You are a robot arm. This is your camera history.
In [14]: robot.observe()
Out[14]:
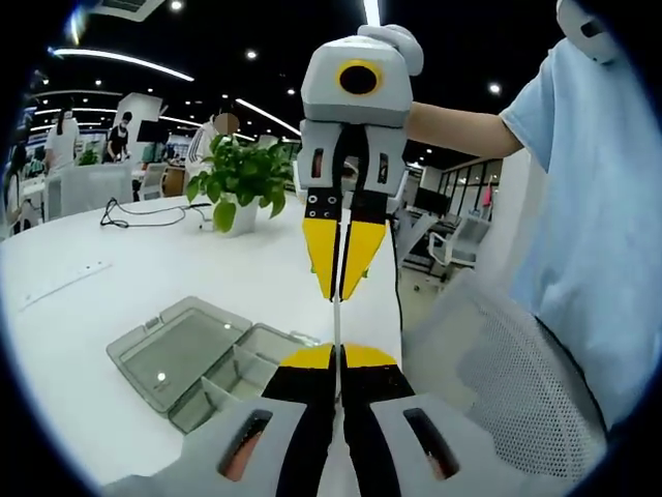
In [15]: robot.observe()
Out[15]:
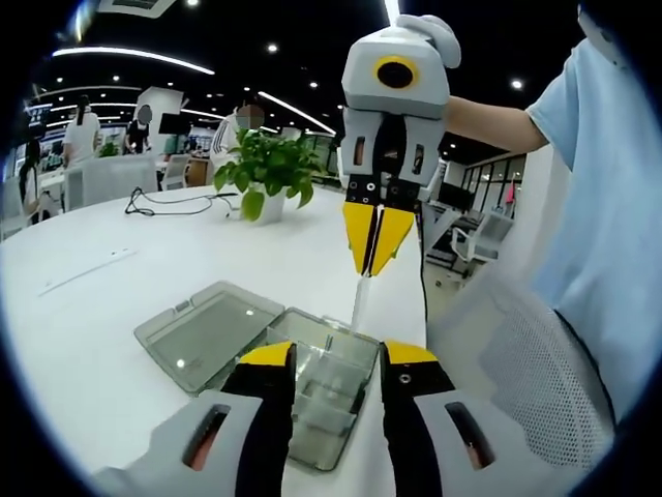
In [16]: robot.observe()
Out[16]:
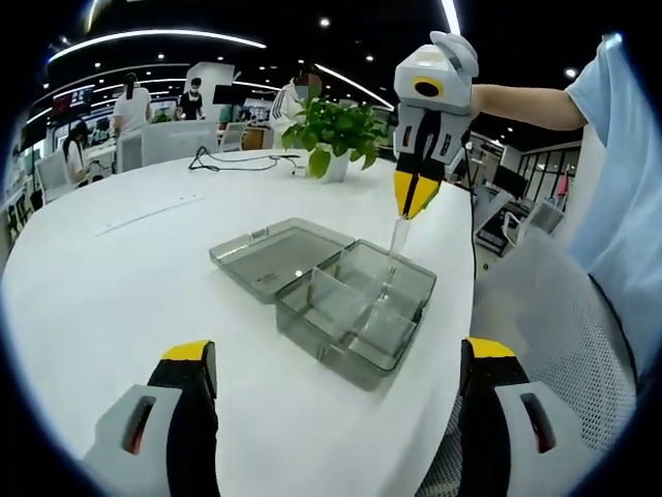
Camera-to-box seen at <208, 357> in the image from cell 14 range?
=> 17.8cm
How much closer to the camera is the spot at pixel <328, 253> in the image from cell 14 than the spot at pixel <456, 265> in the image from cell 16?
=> 26.4cm
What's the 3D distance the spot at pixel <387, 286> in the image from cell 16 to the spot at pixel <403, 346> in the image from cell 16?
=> 13.2cm
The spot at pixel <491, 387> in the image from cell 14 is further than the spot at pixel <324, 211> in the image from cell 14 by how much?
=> 3.0cm
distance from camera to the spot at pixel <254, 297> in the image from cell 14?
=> 35.6cm
